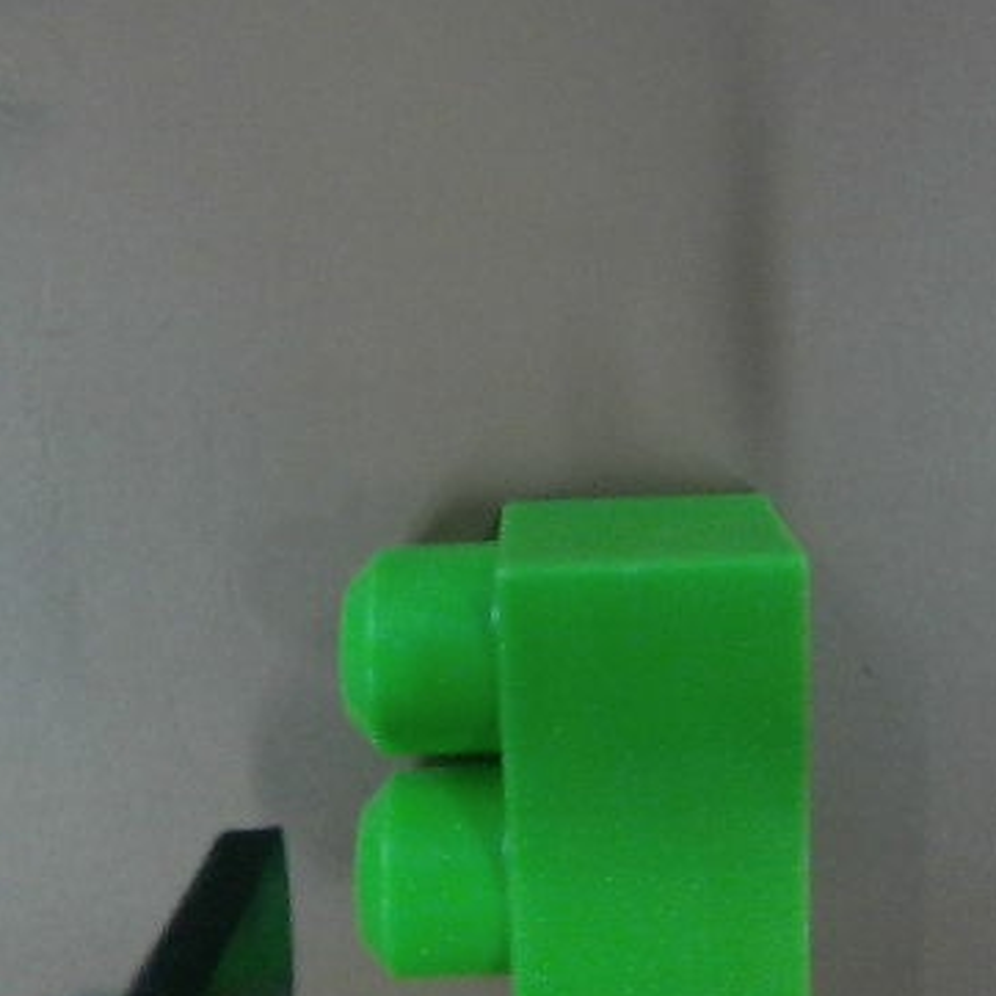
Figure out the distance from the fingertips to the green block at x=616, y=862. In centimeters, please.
0.8cm
